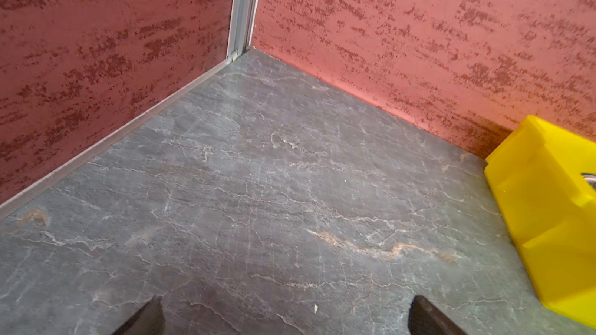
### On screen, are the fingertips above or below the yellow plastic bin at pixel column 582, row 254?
Below

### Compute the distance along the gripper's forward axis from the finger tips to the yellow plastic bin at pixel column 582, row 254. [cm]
About 12.1 cm

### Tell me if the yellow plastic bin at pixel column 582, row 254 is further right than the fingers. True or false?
True

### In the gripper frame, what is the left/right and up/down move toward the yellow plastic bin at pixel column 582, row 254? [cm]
Right: 29.1 cm and down: 9.4 cm

